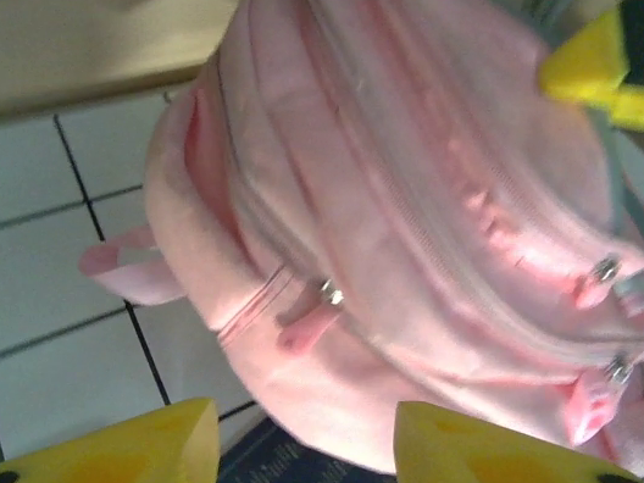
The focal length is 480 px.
**The bag located at (422, 196) is how far from the camera? Answer in a sentence.**
Its depth is about 20.6 centimeters.

**How far off is the spot at pixel (620, 11) from whoever took this picture? Answer in a sentence.**
I'd estimate 19.9 centimeters.

**Give the depth of the spot at pixel (288, 333) relative to the camera. Tell me briefly.**
20.7 centimeters.

**Along the viewing direction, how far away is the spot at pixel (459, 289)? Answer in a sentence.**
It's roughly 20.5 centimeters from the lens.

**Can you tell how far the spot at pixel (337, 383) is from the camera? Tell me briefly.**
Looks like 21.1 centimeters.

